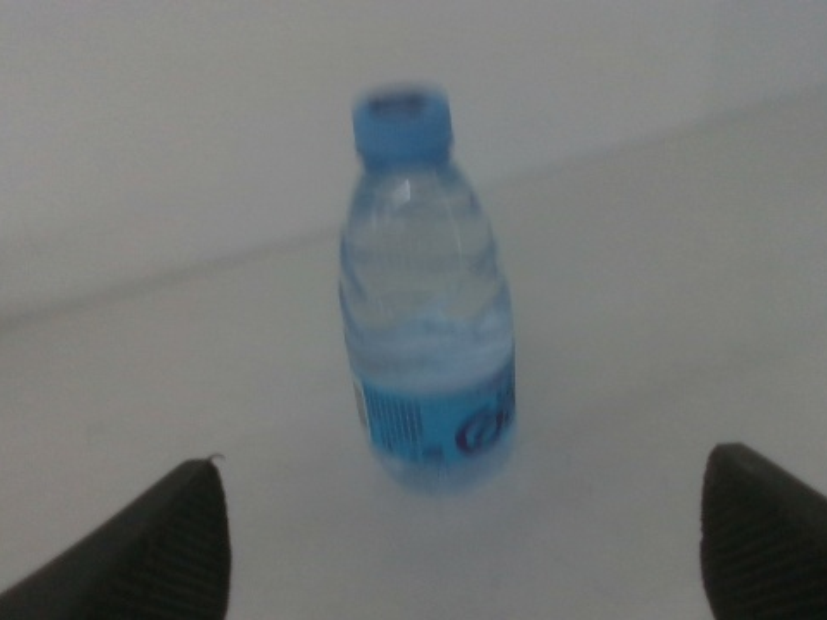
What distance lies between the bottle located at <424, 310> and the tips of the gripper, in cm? approx 15.5 cm
